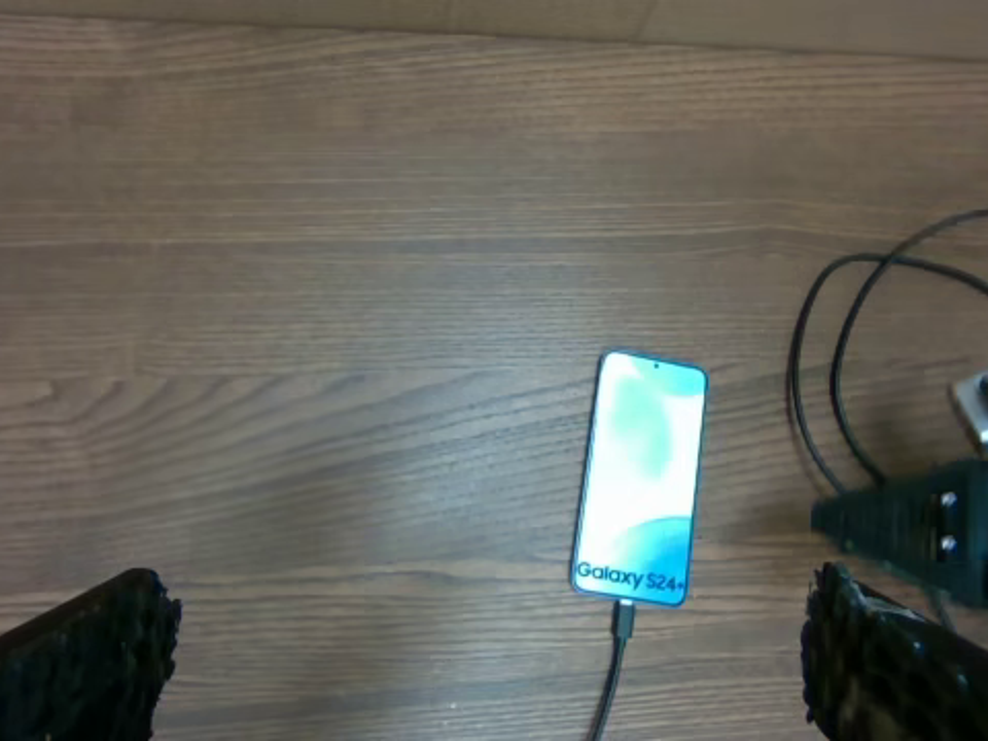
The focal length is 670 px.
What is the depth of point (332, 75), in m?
0.473
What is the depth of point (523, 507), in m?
0.429
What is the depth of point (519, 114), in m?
0.488
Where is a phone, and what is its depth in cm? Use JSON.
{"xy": [645, 443], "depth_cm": 44.1}
